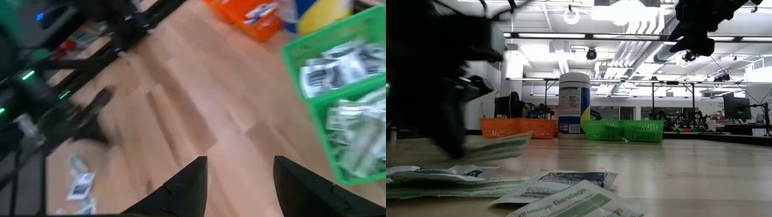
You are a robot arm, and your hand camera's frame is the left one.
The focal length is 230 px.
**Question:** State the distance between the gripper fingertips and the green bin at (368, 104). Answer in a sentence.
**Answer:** Distance from the claw tips to the green bin at (368, 104) is estimated at 235 millimetres.

